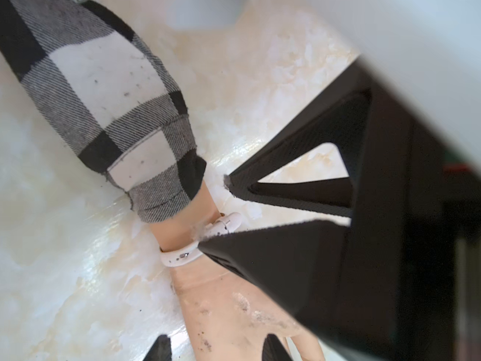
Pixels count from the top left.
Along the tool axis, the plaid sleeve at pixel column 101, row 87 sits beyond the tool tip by 2.6 in.
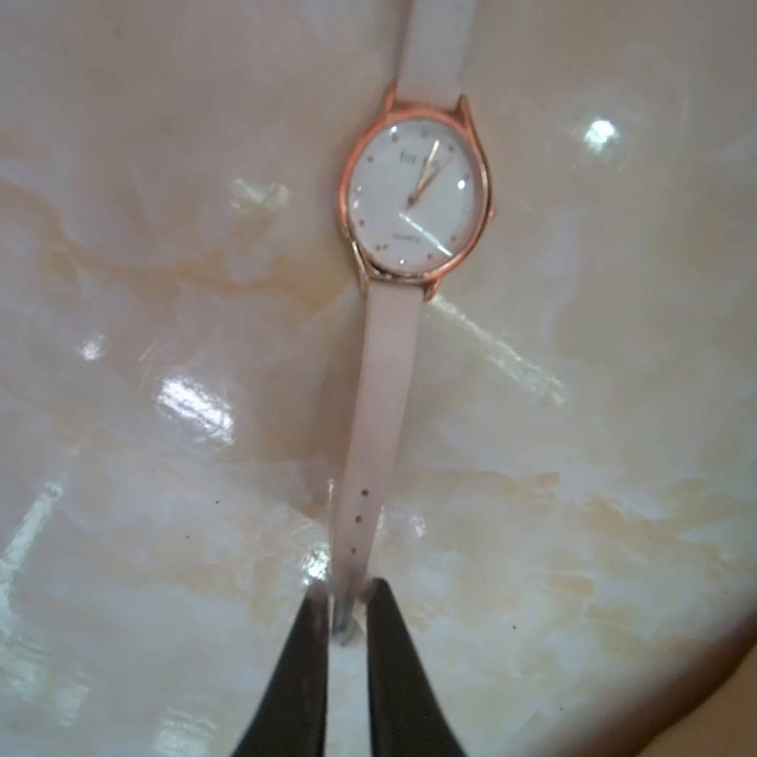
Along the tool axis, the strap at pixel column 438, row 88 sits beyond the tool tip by 1.4 in.
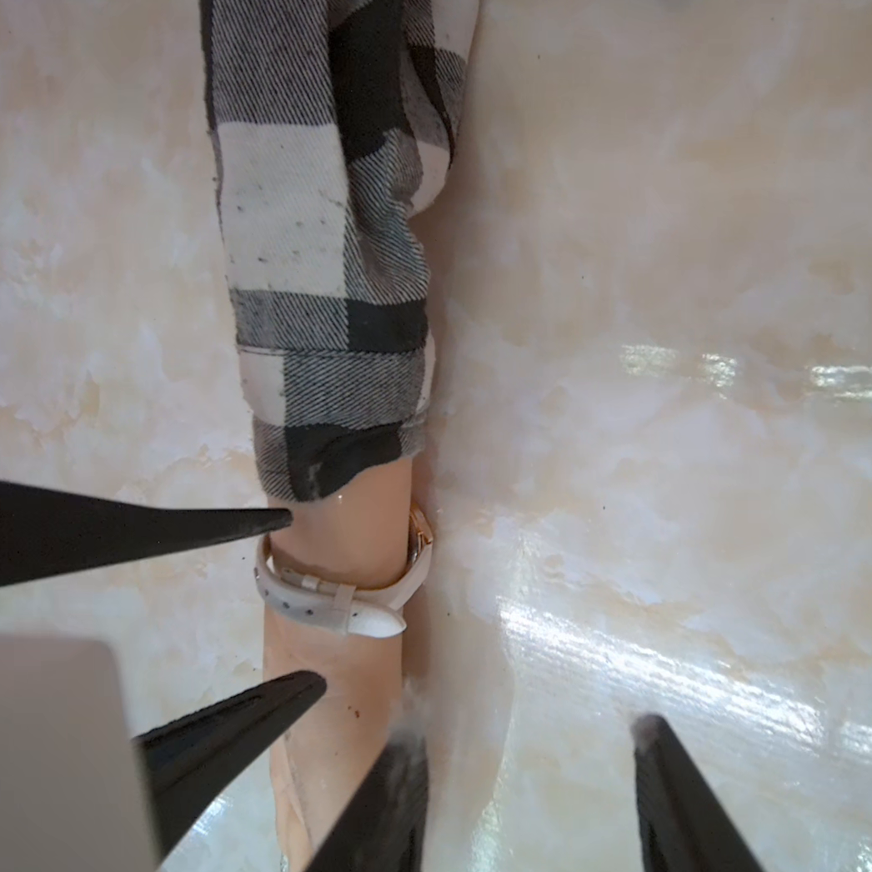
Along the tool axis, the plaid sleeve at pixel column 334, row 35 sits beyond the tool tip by 4.2 in.
